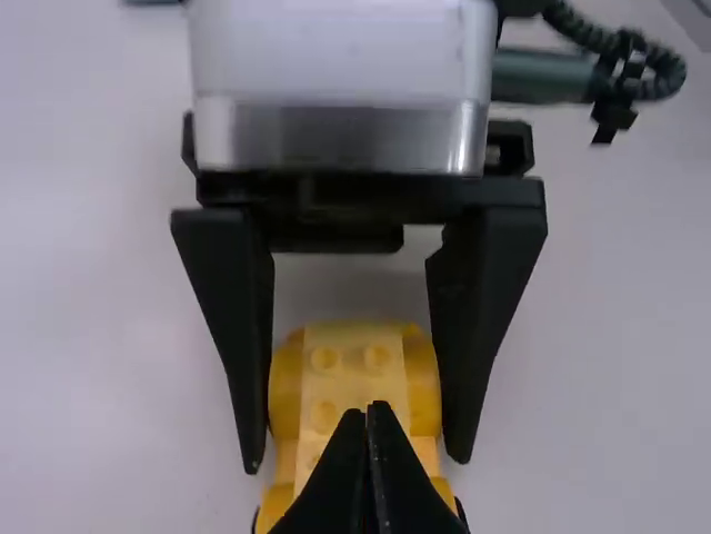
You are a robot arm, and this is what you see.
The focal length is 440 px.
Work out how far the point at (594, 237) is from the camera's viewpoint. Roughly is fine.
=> 21cm
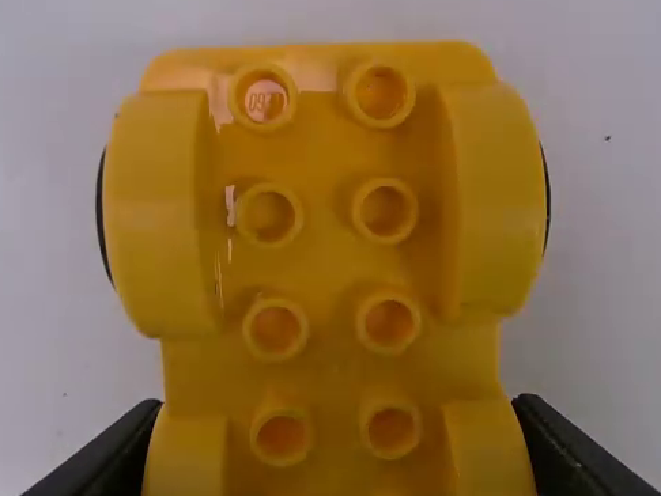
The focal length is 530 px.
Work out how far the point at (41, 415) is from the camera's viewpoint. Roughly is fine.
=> 14cm
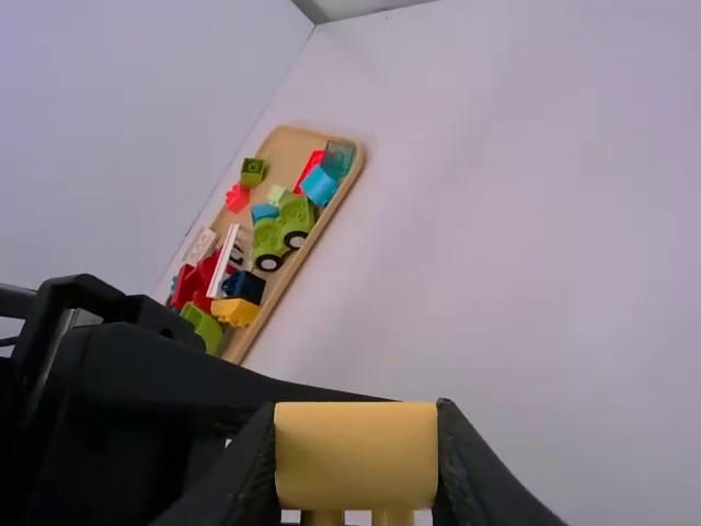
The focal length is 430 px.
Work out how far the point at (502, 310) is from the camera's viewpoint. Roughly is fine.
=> 28cm
